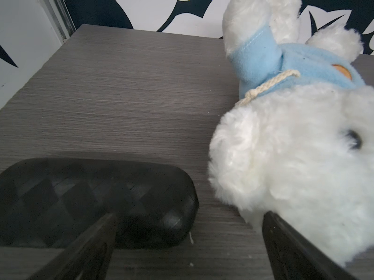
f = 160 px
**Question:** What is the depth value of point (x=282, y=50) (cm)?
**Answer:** 14.0 cm

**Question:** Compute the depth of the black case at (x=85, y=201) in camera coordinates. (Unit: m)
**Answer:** 0.113 m

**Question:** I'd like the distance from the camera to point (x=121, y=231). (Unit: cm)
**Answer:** 11.2 cm

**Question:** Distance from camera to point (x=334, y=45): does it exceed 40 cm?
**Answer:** nope

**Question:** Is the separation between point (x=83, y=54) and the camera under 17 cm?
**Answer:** nope

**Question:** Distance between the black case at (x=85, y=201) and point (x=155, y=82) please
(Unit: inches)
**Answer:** 7.3 in

